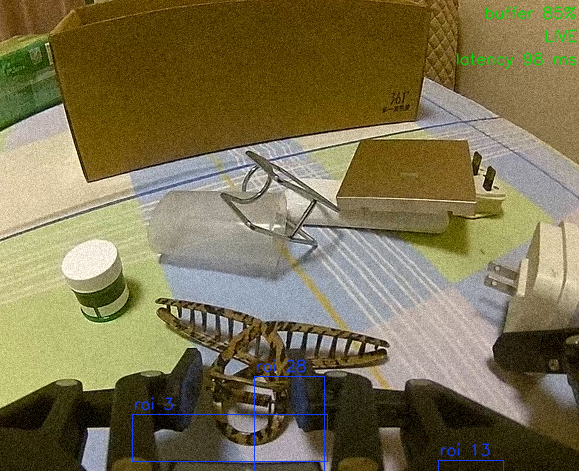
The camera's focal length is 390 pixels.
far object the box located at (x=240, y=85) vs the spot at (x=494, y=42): the spot at (x=494, y=42)
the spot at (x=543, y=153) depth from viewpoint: 368 mm
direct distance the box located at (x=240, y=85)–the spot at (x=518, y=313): 248 mm
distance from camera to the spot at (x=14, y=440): 52 mm
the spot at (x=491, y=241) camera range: 244 mm
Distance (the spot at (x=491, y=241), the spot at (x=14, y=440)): 275 mm
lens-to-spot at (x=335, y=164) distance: 311 mm
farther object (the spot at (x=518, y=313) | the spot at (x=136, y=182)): the spot at (x=136, y=182)
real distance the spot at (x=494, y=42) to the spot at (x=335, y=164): 833 mm
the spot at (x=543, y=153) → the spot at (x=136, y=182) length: 427 mm
